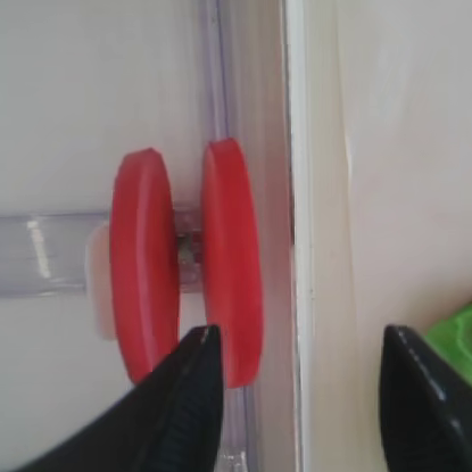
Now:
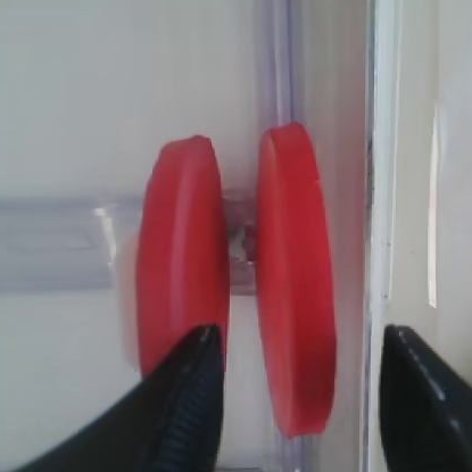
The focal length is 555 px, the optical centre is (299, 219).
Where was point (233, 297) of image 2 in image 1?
[183, 294]
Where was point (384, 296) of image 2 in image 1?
[310, 289]
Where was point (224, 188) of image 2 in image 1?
[173, 200]
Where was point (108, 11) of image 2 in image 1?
[75, 58]
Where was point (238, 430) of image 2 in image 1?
hidden
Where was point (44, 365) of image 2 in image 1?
[12, 365]
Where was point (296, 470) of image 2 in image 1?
[242, 452]
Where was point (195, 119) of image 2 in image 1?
[147, 144]
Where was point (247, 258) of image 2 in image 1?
[194, 260]
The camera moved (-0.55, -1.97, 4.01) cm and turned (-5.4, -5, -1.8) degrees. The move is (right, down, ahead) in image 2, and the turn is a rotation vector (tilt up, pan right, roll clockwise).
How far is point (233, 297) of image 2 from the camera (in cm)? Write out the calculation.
In image 1: (183, 294)
Lens distortion: small
Without the rotation = (183, 294) rotated by (5.4, 5, 1.8) degrees = (232, 238)
Shift in y = 238 - 297 = -59 px
Pixels from centre = 238 - 219 = 19 px
Depth = (focal length × move down - pixels from centre × move ahead) / shift = (555 × (-1.97) - 19 × 4.01) / (-59) = (-1093.35 - 76.19) / (-59) = -1169.54 / (-59) = 19.8 cm
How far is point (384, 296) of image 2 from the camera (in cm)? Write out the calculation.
In image 1: (310, 289)
Lens distortion: small
Without the rotation = (310, 289) rotated by (5.4, 5, 1.8) degrees = (357, 238)
Shift in y = 238 - 296 = -58 px
Pixels from centre = 238 - 219 = 19 px
Depth = (focal length × move down - pixels from centre × move ahead) / shift = (555 × (-1.97) - 19 × 4.01) / (-58) = (-1093.35 - 76.19) / (-58) = -1169.54 / (-58) = 20.2 cm
